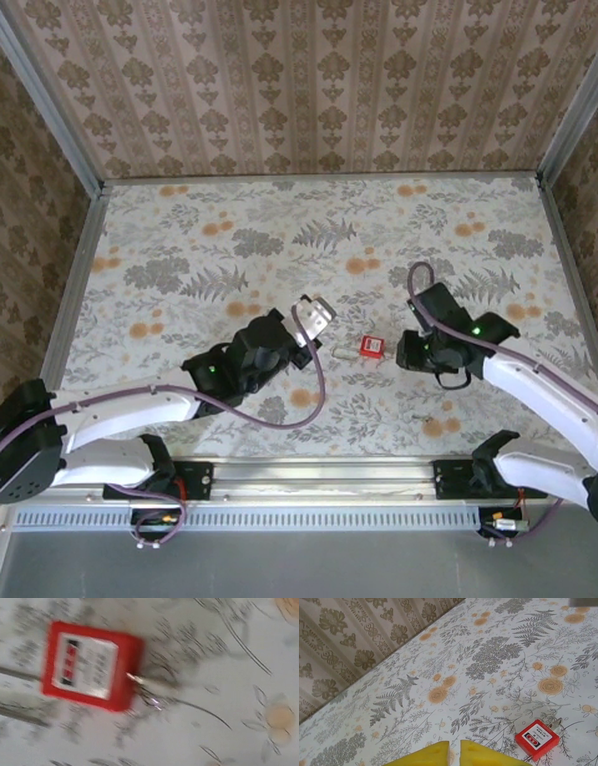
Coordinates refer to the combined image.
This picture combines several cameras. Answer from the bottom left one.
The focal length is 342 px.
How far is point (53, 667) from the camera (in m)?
0.172
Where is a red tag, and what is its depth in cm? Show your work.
Position in the image: (90, 665)
Edge pixels: (43, 657), (135, 675)
Size in pixels = √((135 - 43)² + (675 - 657)²) = 94 px
Physical size ≈ 4.8 cm
Distance = focal length × physical size / size in pixels = 342 × 4.8 / 94 = 17.5 cm
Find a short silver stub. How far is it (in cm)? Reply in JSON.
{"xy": [135, 678], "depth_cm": 17.3}
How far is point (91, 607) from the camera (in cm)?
18.3
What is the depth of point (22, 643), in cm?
19.7
